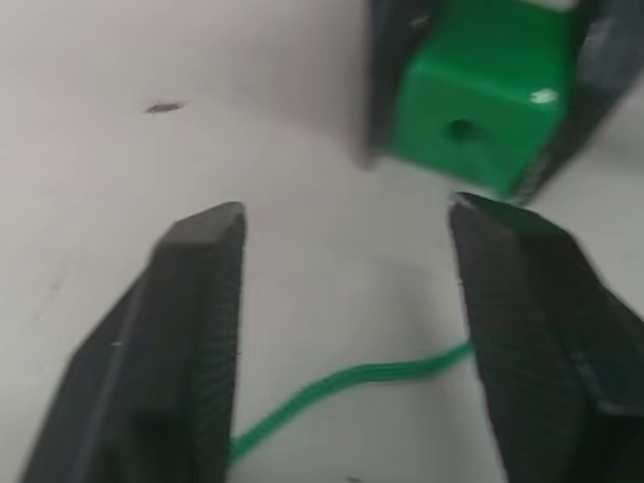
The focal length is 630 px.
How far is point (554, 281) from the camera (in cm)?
6.9
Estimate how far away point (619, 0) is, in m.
0.111
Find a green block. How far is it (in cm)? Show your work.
Pixel: (484, 91)
Opposite edges: (414, 58), (562, 115)
Size in the image = √((562 - 414)² + (115 - 58)²) = 159 px
Physical size ≈ 2.9 cm
Distance = focal length · physical size / size in the image = 630 · 2.9 / 159 = 11.5 cm
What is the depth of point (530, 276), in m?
0.070
